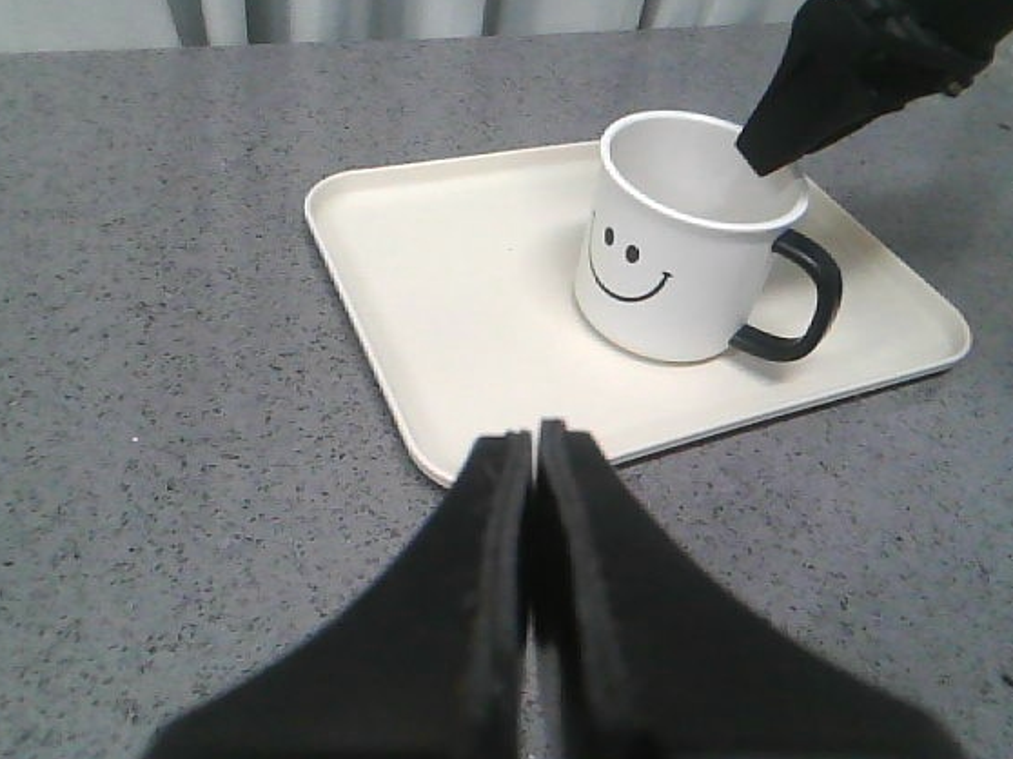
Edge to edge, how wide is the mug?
106 millimeters.
